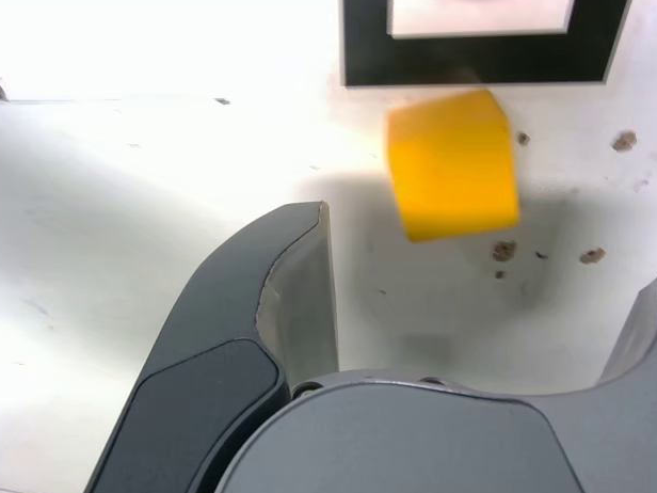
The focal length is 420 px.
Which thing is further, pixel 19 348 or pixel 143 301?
pixel 19 348

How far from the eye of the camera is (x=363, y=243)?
0.690ft

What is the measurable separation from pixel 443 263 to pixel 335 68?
0.11 m

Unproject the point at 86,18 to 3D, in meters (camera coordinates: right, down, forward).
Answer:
(-0.099, -0.093, 0.167)

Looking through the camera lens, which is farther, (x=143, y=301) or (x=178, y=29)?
(x=143, y=301)

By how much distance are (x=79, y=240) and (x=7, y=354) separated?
0.508ft

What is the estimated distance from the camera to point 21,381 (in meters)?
0.33

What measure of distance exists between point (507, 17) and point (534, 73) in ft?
0.08

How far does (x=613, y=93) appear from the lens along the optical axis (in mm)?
156

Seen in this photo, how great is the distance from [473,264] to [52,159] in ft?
0.72

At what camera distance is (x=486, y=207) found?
5.68 inches

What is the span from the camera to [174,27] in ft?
0.54

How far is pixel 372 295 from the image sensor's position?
22.8 cm

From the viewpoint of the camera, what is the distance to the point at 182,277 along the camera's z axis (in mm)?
241

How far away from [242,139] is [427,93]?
8.2 centimetres

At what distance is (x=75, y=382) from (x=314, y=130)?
0.28m

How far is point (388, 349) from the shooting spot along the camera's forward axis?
0.25 m

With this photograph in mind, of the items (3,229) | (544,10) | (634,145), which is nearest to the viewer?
(544,10)

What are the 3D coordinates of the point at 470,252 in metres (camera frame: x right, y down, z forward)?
(0.070, 0.003, 0.205)

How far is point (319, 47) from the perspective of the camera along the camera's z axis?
0.16m

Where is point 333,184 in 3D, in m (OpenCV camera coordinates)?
(0.002, -0.029, 0.194)

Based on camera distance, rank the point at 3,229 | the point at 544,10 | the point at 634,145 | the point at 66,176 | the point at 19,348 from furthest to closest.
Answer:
the point at 19,348 > the point at 3,229 > the point at 66,176 > the point at 634,145 > the point at 544,10

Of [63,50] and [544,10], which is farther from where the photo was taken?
[63,50]
